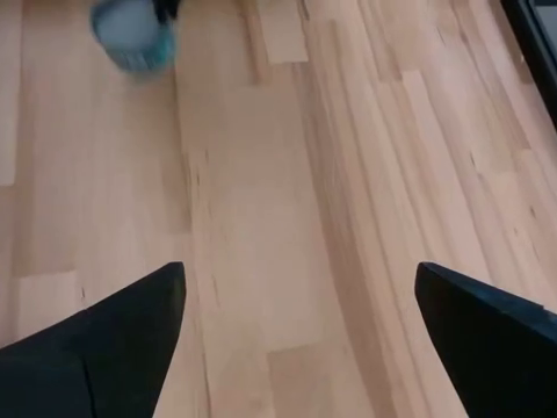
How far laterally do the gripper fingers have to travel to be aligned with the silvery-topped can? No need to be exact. Left by 0.12 m
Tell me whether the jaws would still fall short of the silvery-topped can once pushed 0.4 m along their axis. No
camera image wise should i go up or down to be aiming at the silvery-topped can Up
